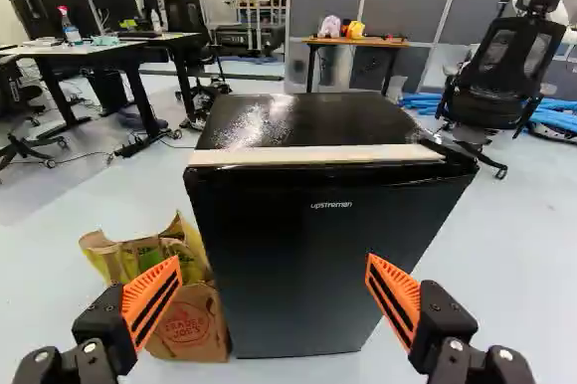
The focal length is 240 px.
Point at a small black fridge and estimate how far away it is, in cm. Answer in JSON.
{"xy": [310, 250], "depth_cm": 46.5}
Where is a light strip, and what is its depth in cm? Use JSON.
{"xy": [320, 153], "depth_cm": 39.5}
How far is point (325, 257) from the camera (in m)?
0.483
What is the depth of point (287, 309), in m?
0.622
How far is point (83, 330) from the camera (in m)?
0.104
